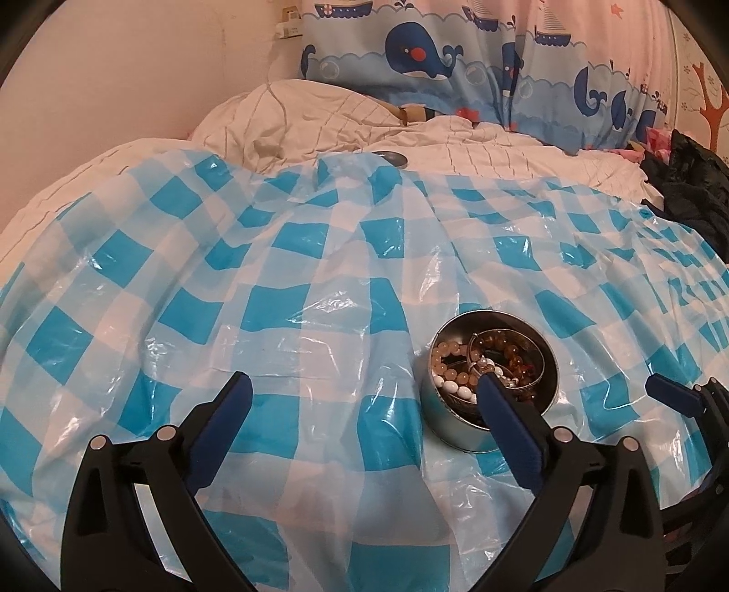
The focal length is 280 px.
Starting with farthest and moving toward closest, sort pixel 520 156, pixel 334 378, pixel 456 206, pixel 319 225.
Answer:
pixel 520 156
pixel 456 206
pixel 319 225
pixel 334 378

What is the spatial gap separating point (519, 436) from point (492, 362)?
137mm

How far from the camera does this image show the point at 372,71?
2.521 feet

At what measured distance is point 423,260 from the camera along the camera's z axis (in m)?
0.294

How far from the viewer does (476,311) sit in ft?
0.681

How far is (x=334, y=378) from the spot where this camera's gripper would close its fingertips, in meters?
0.086

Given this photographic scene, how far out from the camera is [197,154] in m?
0.333

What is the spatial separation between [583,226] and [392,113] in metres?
0.727

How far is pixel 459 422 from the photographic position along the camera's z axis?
0.491 ft

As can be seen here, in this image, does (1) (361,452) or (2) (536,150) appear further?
(2) (536,150)

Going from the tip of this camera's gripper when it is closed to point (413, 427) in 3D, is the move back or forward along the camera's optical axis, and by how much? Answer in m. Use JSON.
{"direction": "forward", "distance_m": 0.042}

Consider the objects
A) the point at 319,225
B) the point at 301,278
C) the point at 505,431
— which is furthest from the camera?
the point at 319,225

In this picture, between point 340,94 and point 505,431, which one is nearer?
point 505,431

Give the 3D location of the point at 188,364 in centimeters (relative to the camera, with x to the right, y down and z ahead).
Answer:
(-15.3, 6.0, 20.8)

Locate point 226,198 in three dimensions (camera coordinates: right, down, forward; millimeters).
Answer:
(-205, -147, 372)

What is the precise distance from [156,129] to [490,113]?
1109mm

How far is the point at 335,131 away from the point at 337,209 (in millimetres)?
506

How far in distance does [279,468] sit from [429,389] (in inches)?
4.63

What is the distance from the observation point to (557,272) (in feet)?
0.971

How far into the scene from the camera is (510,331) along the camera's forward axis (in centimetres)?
20.3

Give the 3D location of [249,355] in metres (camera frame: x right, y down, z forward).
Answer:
(-0.089, 0.047, 0.206)

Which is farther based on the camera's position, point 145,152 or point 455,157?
point 455,157

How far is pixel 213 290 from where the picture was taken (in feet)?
0.943

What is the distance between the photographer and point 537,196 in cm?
43.4

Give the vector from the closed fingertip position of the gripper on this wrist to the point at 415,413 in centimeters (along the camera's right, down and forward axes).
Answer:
(3.7, 4.6, 4.9)

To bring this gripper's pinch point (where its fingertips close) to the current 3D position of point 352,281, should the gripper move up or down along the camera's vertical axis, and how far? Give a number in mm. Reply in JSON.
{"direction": "up", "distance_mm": 48}
